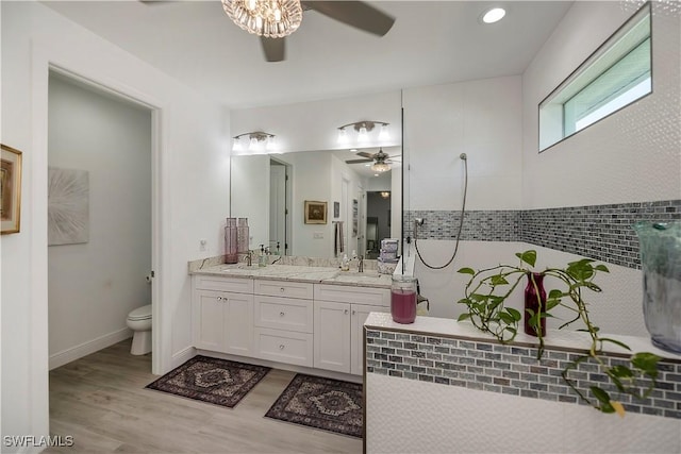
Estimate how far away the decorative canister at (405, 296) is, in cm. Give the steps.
Edges: (403, 274), (403, 324)
Physical size ≈ 18.2 cm
Size in the image = 324 − 274 = 50 px
Focal length ≈ 270 px
Distance from the camera = focal length × physical size / size in the image = 270 × 18.2 / 50 = 98.3 cm
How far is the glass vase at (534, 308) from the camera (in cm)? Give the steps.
Edges: (535, 272), (535, 336)
Physical size ≈ 20.6 cm
Size in the image = 336 − 272 = 64 px
Distance from the camera = focal length × physical size / size in the image = 270 × 20.6 / 64 = 86.9 cm
